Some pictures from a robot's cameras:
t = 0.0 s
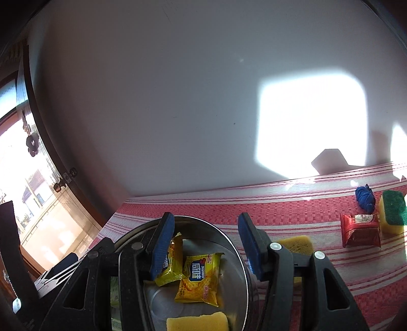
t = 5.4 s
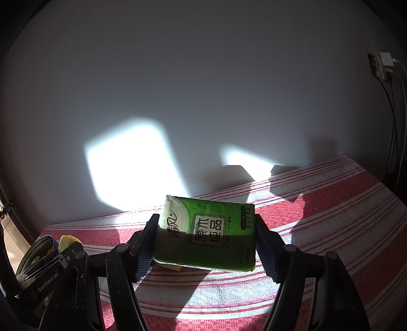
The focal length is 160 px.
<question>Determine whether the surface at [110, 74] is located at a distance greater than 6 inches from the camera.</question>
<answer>yep</answer>
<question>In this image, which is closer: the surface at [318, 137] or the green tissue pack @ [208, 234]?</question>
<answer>the green tissue pack @ [208, 234]</answer>
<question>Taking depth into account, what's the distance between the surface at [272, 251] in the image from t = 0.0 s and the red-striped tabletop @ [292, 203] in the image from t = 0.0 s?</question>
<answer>about 8.3 inches</answer>
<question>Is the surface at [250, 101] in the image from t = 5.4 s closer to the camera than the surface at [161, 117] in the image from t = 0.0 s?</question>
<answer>yep</answer>
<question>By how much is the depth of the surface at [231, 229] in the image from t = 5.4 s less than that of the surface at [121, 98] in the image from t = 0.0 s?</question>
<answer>8.9 inches</answer>
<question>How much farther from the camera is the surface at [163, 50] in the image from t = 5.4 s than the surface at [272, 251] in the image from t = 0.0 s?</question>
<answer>5.4 inches</answer>
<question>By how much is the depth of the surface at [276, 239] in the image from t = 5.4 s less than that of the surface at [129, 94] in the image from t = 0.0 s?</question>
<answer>8.9 inches</answer>
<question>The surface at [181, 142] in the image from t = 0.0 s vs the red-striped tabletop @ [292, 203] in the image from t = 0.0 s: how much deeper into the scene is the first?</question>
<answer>about 4.0 inches</answer>
